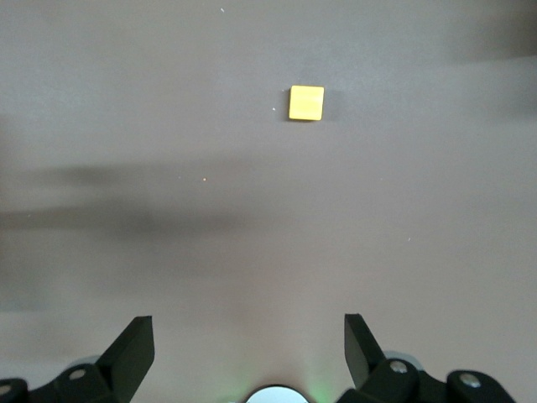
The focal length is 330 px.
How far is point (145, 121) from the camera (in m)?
0.555
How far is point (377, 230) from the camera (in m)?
0.596
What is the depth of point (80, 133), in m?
0.563
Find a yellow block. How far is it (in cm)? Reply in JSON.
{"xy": [306, 98], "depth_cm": 50.3}
